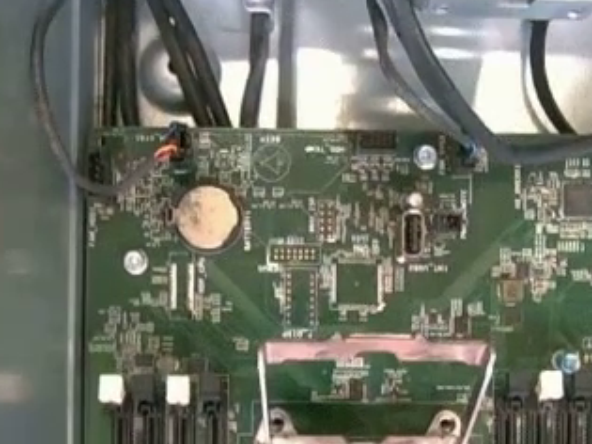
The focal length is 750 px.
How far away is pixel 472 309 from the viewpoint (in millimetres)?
242

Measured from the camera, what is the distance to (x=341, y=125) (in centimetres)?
26.5

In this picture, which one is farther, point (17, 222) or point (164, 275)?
point (164, 275)

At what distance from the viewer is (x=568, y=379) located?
22.5cm

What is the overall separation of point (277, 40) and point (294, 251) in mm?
77

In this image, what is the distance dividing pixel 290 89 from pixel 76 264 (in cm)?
9.4

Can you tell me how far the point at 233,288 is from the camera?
0.244 meters

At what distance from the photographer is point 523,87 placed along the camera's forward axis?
264 millimetres

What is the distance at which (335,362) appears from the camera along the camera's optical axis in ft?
0.792

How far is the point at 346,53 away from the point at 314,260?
7.5 cm

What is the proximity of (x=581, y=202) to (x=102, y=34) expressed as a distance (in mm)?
173

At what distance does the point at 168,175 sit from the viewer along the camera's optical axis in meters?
0.250

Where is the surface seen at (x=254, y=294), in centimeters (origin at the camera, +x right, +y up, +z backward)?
(-1.3, -2.4, -24.4)

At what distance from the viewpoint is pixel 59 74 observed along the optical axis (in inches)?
9.17

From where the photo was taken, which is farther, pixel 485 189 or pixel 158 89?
pixel 158 89

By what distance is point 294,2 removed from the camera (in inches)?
10.66

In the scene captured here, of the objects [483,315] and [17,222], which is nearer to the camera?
[17,222]

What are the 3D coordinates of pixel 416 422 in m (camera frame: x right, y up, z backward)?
(0.039, -0.065, -0.237)

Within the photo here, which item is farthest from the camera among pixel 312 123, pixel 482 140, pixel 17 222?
pixel 312 123

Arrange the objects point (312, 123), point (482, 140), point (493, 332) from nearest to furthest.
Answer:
point (482, 140) → point (493, 332) → point (312, 123)

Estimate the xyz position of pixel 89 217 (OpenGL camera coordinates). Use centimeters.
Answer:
(-6.7, 0.1, -24.9)

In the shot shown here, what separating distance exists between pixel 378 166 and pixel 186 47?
0.252 feet

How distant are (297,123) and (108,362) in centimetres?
10.3
